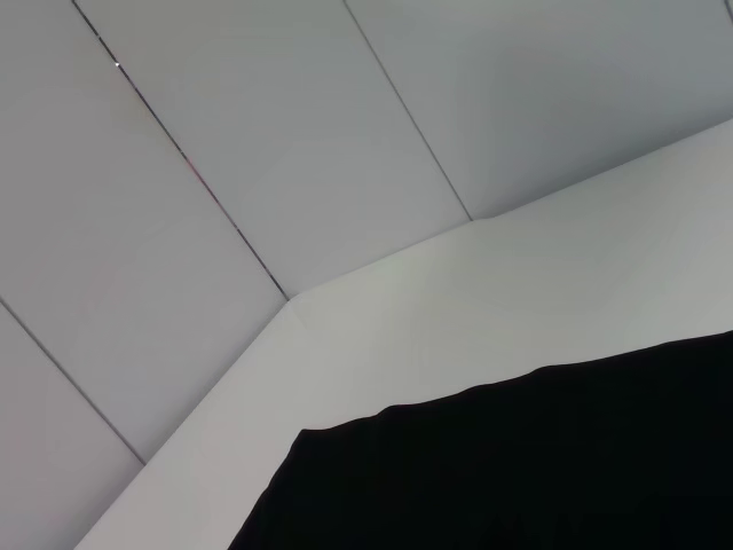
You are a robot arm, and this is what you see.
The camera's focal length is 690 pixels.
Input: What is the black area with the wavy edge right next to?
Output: It is next to a plain white surface.
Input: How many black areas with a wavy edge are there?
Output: Just one.
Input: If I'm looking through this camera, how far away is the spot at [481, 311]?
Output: 74.2 cm
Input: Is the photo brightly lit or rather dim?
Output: Rather dim.
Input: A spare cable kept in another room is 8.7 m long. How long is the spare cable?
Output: 8.7 m
